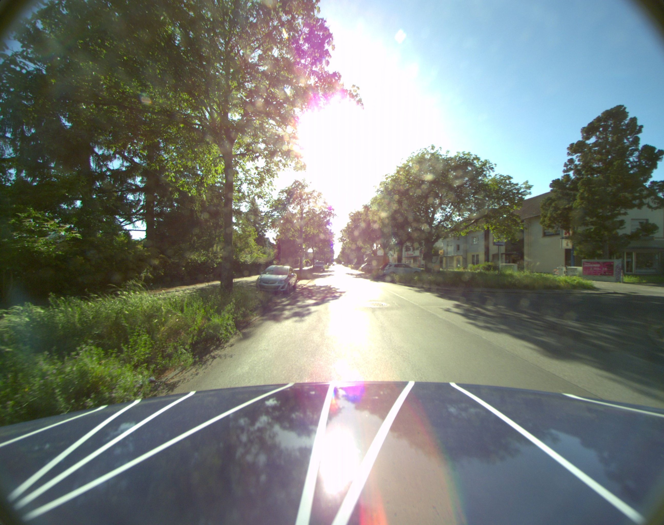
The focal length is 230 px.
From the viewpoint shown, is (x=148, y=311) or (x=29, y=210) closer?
(x=148, y=311)

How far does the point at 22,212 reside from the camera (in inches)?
273

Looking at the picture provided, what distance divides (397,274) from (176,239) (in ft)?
58.6

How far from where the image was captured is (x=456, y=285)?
14631 mm

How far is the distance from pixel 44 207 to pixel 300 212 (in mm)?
19057

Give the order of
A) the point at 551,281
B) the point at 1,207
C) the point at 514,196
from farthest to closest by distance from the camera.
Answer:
the point at 514,196 → the point at 551,281 → the point at 1,207

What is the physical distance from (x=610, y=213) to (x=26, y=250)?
109ft

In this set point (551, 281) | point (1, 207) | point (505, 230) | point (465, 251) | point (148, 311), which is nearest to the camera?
point (148, 311)

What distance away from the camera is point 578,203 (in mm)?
17523

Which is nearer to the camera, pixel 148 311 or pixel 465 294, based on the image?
pixel 148 311

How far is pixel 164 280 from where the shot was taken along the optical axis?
48.2ft

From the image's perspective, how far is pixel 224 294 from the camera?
7.78 m

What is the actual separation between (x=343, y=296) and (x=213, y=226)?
44.6ft

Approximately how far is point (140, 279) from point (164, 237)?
9.48m

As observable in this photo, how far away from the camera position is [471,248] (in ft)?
123

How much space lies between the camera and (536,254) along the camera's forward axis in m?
26.1

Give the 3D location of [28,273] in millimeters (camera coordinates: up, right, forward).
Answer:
(-260, -9080, 6950)

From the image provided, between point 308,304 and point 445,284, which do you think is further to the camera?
point 445,284

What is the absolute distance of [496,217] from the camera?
17.4 meters

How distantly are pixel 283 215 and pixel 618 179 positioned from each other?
1013 inches

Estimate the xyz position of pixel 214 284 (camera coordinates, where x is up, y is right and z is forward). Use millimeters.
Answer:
(-1340, -8361, 16346)

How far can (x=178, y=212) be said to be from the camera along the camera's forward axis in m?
16.3

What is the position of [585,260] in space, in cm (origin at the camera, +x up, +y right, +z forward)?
(33, 1972, 1826)
